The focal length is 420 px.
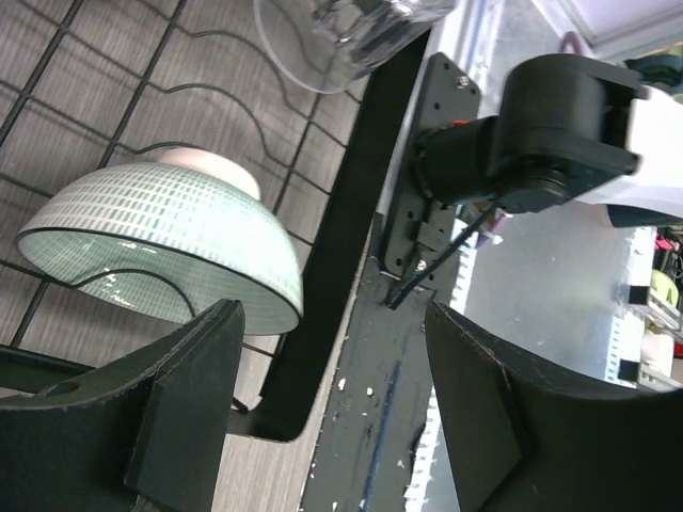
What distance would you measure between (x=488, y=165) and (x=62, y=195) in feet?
0.754

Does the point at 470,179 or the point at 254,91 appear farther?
the point at 470,179

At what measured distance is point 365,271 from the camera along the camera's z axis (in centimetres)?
32.2

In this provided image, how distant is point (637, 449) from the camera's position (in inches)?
1.94

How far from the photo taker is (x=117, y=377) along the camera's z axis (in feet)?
0.263

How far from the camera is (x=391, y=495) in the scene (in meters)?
0.335

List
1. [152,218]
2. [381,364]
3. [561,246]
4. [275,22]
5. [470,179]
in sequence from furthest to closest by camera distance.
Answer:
[561,246]
[381,364]
[470,179]
[275,22]
[152,218]

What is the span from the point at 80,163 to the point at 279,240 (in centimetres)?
12.3

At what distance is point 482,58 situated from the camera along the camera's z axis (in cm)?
40.8

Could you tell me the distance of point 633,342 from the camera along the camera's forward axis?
2.119ft

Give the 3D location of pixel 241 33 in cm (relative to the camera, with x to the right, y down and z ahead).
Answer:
(-6.2, -13.9, 25.7)

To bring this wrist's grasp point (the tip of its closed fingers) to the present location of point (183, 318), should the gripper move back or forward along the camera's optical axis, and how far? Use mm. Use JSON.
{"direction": "forward", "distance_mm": 75}

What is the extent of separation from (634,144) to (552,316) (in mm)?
297

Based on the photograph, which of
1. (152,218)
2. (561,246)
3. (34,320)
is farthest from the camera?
(561,246)

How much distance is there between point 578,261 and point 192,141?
1.606 feet

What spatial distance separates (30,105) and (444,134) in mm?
260

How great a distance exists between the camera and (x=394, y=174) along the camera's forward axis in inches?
13.18

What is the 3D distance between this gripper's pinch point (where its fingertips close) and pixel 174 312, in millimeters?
114

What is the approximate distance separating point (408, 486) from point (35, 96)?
0.365 m

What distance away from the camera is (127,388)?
0.072m

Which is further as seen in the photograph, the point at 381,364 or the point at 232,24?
the point at 381,364

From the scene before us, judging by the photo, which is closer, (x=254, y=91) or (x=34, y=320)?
(x=34, y=320)

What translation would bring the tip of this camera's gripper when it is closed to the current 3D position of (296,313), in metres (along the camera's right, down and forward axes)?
(-0.015, 0.004, 0.020)

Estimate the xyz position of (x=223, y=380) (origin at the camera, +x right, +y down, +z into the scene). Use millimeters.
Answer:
(-35, 36, 123)

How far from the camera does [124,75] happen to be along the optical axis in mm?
218

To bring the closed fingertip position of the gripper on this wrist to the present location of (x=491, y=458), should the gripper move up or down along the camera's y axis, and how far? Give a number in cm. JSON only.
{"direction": "down", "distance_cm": 2.4}

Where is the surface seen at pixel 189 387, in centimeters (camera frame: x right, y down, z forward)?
(-3.5, 3.0, 9.6)
